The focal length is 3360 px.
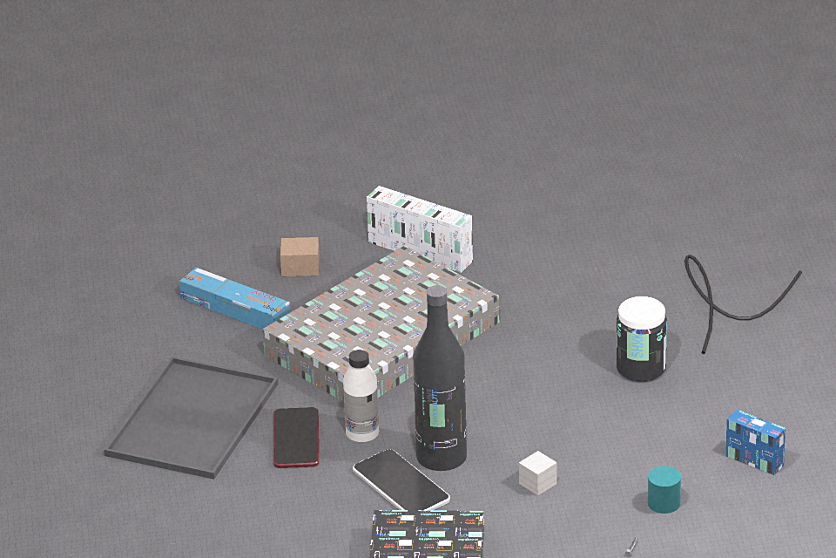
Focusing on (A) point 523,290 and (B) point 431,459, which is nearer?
(B) point 431,459

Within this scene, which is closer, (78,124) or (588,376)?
(588,376)

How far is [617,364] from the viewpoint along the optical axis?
5198mm

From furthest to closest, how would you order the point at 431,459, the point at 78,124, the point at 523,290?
the point at 78,124 → the point at 523,290 → the point at 431,459

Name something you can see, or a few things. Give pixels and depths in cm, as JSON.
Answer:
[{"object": "tray", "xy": [192, 418], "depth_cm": 514.1}, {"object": "phone", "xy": [296, 438], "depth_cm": 508.4}]

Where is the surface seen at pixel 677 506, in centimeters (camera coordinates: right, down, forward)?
(38.0, 33.4, 492.6)

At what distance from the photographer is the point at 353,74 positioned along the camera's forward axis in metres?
5.97

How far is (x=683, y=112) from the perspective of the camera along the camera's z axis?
5.83 meters

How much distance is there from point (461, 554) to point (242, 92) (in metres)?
1.38

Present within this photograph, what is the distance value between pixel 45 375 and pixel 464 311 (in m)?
0.66

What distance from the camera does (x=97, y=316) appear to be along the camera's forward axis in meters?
5.37

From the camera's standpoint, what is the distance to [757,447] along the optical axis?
4982 millimetres

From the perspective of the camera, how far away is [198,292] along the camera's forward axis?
5377 millimetres

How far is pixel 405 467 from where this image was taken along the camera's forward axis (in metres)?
5.02

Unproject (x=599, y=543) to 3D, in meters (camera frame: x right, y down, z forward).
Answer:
(0.263, 0.383, 4.871)

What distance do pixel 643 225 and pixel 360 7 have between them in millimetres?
878

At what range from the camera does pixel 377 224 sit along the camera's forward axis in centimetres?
549.4

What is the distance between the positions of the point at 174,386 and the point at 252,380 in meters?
0.12
